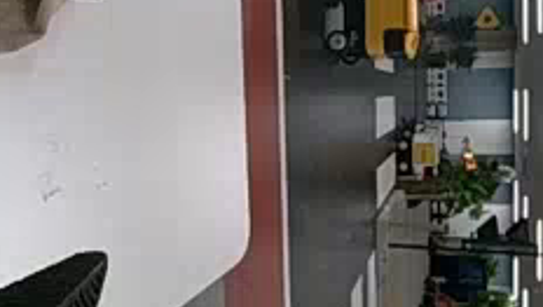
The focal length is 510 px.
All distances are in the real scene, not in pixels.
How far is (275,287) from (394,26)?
7.146 feet

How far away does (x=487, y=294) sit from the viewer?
41.236 ft

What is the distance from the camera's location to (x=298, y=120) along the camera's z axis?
361.5 cm

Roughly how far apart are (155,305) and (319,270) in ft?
12.252

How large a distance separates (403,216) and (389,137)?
1599 mm

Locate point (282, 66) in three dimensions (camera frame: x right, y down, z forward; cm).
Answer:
(7.2, -56.1, 326.3)

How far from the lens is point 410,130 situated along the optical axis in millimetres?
10208

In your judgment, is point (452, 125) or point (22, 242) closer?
point (22, 242)

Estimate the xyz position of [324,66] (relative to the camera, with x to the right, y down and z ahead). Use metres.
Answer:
(0.451, -0.736, 4.263)

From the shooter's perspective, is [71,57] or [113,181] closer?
[71,57]

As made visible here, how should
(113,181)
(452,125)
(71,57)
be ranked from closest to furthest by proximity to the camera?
(71,57) → (113,181) → (452,125)

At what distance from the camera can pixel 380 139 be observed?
276.16 inches

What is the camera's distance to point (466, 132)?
1370.8 cm

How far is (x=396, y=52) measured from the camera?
3.995 metres

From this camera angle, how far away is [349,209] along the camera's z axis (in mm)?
5130

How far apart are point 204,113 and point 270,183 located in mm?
2552

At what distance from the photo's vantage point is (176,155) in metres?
0.490

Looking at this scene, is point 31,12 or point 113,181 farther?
point 113,181

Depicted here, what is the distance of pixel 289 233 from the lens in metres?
3.413

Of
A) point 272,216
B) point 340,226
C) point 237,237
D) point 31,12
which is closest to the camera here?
point 31,12

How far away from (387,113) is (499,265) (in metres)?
7.196

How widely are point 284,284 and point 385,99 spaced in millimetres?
4597

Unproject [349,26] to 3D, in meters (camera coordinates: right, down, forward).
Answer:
(0.662, -1.063, 4.186)
